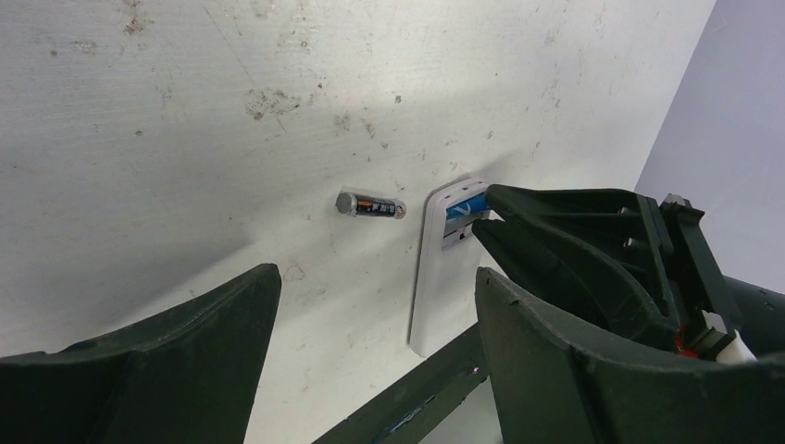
- right shift needed to reach the blue battery at (472,205)? (Y/N)
- Y.
- Relative to my gripper, is the dark battery at (355,203) on the left or the right?
- Left.
- How far must the jaws travel forward to reach the level of the blue battery at (472,205)?
- Approx. 8.6 cm.
- Please report the distance between the lens and the dark battery at (355,203).
- Approx. 18.8 cm.
